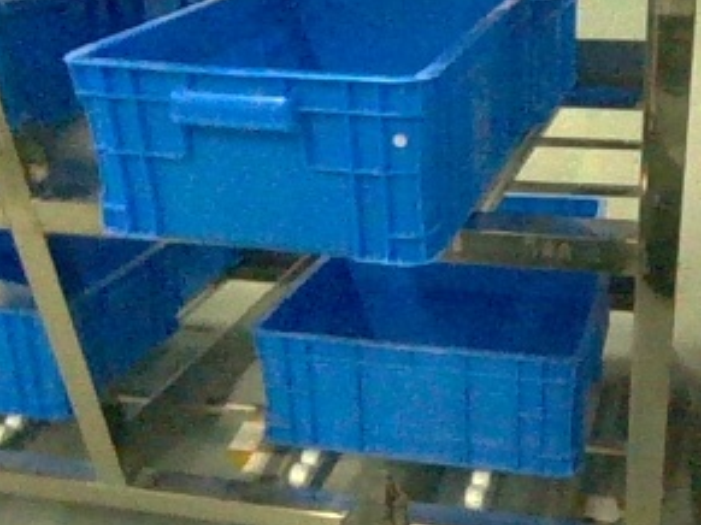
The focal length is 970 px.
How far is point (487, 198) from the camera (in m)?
0.985
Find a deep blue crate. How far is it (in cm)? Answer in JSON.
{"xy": [429, 364], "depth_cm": 117.1}
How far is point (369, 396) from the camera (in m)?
1.212
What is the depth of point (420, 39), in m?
1.144
